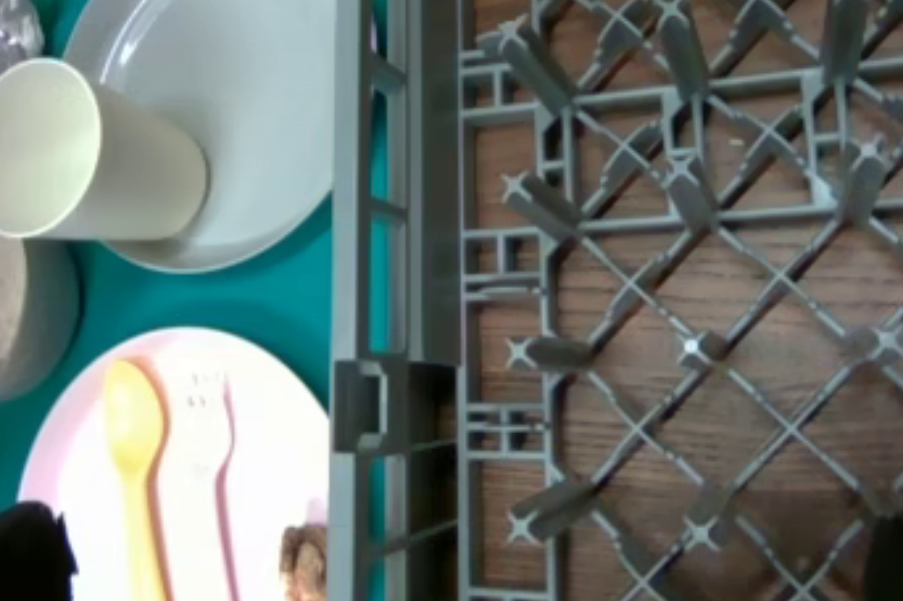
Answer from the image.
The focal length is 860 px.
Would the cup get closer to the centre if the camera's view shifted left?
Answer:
yes
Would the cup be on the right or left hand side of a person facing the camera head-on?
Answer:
right
